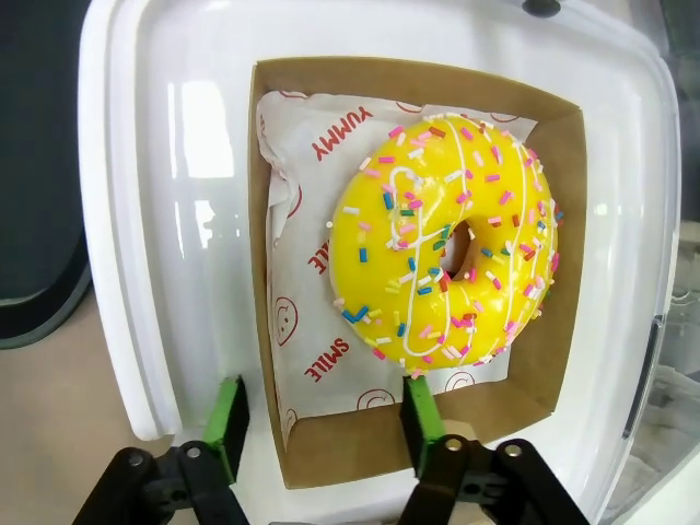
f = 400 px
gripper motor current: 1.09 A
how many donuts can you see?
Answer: there's just one donut.
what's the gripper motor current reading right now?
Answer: 1.09 A
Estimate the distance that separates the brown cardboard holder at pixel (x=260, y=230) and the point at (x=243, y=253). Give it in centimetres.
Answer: 1.7
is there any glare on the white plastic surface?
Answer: yes, there are bright reflections on the white plastic over on the left side.
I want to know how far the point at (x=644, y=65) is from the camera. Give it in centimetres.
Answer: 16.7
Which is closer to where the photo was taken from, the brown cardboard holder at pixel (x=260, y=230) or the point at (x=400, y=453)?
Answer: brown cardboard holder at pixel (x=260, y=230)
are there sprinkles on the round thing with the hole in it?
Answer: yes, it's covered in colorful sprinkles.
